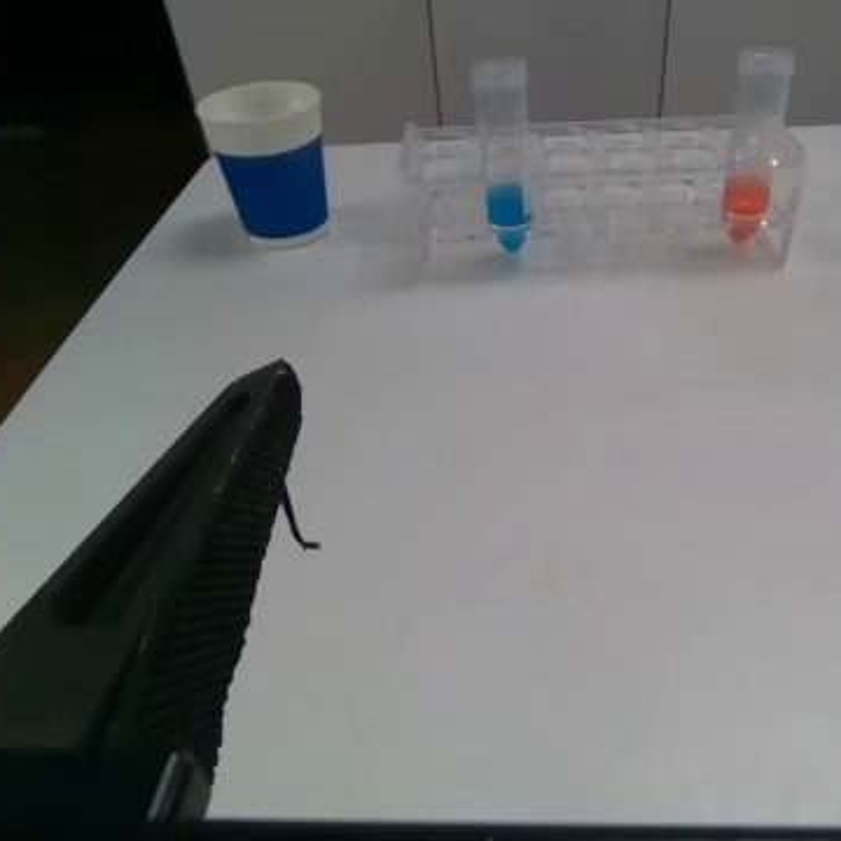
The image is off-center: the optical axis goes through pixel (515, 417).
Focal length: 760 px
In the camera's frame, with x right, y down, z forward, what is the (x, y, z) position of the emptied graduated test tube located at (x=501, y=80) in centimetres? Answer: (-0.8, -19.1, 42.7)
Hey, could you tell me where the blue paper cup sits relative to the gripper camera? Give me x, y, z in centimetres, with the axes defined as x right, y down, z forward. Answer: (-15.9, -17.0, 46.3)
